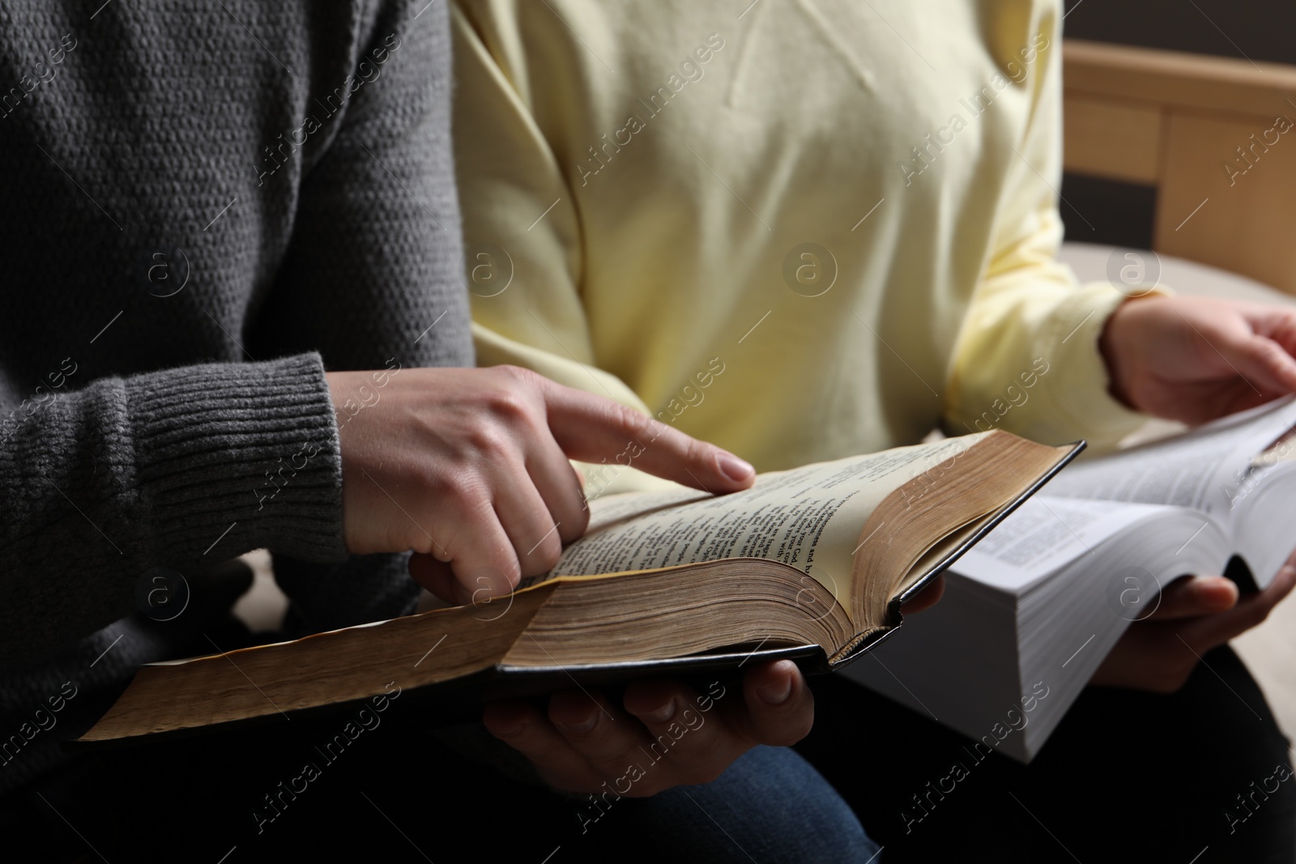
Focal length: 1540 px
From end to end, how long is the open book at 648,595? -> 310 millimeters
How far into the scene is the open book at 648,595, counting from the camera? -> 461 millimeters
